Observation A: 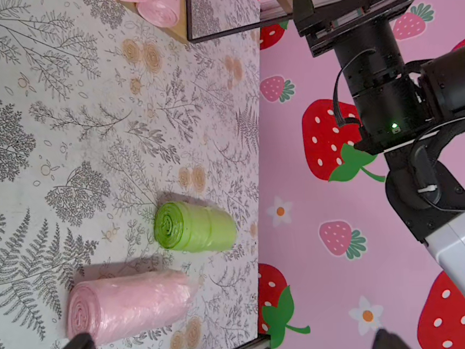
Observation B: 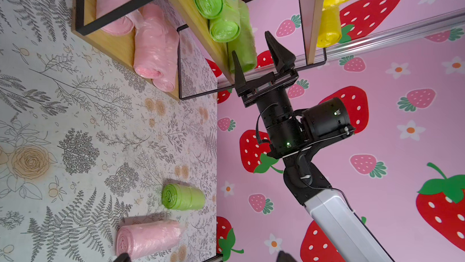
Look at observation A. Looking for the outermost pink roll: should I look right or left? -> left
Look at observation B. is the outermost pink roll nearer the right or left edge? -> left
